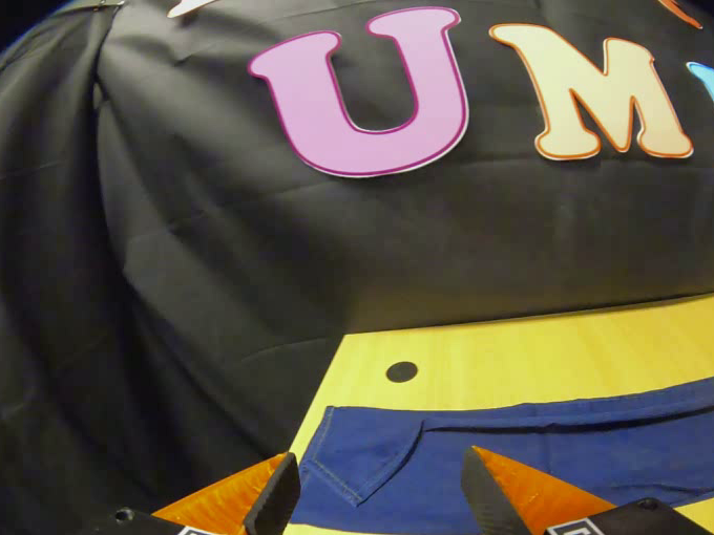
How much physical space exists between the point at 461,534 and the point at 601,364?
0.344 meters

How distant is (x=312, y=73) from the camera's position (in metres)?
0.420

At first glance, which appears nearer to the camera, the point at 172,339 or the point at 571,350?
the point at 571,350

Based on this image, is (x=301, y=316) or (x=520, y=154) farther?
(x=301, y=316)

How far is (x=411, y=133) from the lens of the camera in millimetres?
438

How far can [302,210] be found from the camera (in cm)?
54.3

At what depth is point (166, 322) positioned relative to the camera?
64.8 centimetres

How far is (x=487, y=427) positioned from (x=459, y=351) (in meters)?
0.196

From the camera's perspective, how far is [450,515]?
241mm

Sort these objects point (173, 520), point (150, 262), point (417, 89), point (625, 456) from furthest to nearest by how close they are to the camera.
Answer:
point (150, 262) > point (417, 89) > point (625, 456) > point (173, 520)

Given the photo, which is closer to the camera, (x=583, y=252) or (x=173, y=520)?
(x=173, y=520)

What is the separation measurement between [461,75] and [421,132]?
118mm

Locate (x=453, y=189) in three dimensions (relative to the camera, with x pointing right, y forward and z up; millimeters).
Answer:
(138, 470, 134)

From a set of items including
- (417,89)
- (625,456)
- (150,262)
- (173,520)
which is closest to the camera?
(173,520)

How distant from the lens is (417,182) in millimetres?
477

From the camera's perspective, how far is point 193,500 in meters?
0.076

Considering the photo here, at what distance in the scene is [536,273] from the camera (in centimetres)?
50.8

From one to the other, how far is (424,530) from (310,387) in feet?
1.738

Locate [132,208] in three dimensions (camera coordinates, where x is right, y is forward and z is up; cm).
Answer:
(-44.7, 55.9, 15.4)

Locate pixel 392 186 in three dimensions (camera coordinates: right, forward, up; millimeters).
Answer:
(51, 491, 140)

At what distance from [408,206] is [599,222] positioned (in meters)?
0.311

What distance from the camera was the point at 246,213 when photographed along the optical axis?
1.848 ft

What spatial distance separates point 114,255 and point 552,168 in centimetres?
82.6
